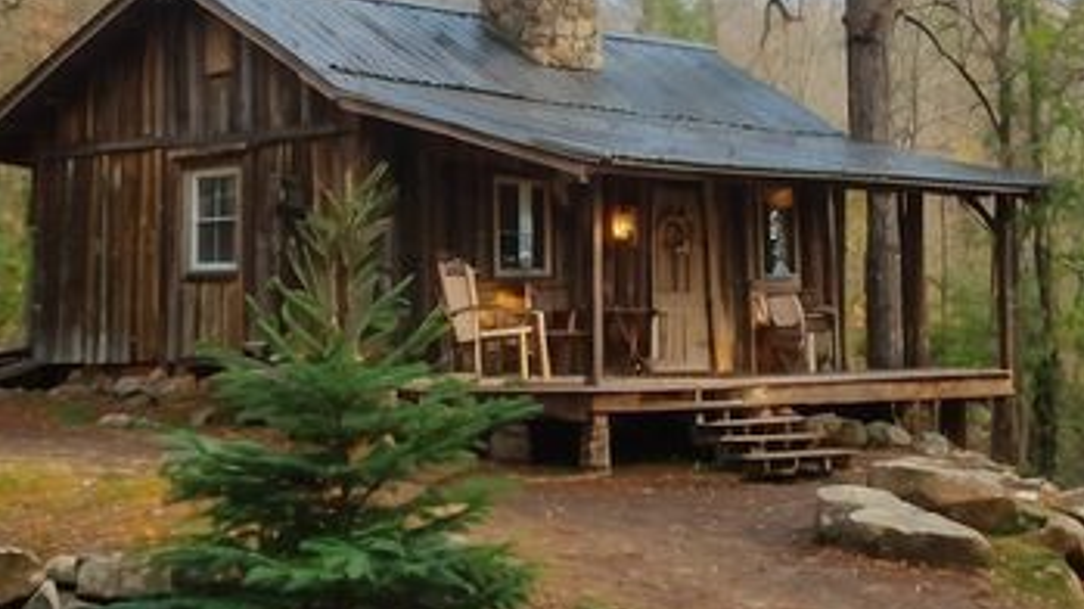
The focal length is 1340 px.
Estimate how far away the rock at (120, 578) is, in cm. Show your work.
Edges: (75, 575), (154, 575)
Actual size ≈ 35.1 cm
Size in the image = 154 - 75 = 79 px
Depth = focal length · actual size / size in the image = 1340 · 35.1 / 79 = 595.4 cm
